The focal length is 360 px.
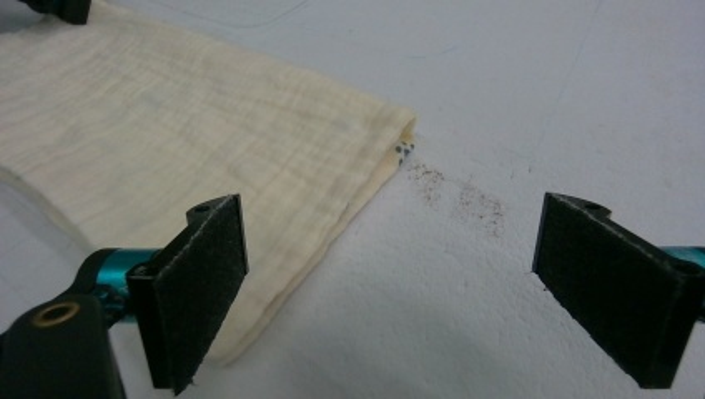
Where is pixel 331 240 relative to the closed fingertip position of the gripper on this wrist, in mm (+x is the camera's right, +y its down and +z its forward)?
(-17, 11, 40)

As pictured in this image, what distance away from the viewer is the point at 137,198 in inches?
6.68

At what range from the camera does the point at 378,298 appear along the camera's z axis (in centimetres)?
13.6

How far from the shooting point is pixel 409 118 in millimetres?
178

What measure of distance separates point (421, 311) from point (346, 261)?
0.114ft

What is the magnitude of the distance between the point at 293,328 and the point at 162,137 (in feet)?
0.434

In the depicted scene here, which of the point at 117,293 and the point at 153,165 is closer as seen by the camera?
the point at 117,293

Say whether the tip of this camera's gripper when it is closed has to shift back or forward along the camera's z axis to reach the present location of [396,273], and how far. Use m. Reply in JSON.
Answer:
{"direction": "forward", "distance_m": 0.030}

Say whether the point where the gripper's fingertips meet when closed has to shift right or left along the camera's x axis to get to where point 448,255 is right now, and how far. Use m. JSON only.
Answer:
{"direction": "right", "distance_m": 0.030}

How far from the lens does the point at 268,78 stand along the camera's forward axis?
0.201 m

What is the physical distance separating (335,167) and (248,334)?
0.270ft

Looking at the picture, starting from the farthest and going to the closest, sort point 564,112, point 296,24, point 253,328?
point 296,24
point 564,112
point 253,328

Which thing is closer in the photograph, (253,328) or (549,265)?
(549,265)

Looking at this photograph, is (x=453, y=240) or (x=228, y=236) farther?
(x=453, y=240)

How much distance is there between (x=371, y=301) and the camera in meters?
0.135

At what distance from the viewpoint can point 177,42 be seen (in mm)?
228

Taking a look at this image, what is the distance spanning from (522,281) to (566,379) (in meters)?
0.035

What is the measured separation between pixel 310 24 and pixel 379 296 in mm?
218

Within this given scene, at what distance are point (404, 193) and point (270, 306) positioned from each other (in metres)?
0.076

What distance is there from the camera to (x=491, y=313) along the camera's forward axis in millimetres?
131

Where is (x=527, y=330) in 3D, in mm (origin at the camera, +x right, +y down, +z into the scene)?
(62, 46, 127)

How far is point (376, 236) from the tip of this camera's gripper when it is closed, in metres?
0.042

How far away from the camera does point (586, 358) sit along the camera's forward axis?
0.395 ft

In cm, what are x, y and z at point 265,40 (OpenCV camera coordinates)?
(-6.2, -11.3, 25.6)

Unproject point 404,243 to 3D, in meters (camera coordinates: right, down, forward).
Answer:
(0.022, 0.019, 0.150)

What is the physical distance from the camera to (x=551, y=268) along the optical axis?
0.303 ft

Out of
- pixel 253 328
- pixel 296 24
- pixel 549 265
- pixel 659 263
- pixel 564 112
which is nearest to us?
pixel 659 263
